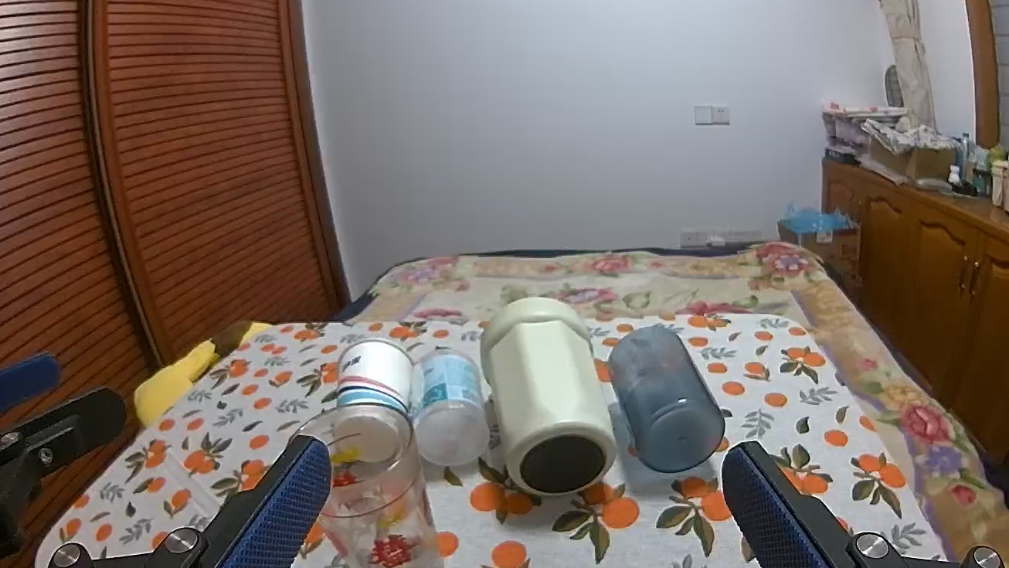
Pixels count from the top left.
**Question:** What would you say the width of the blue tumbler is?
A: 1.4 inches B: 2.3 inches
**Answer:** B

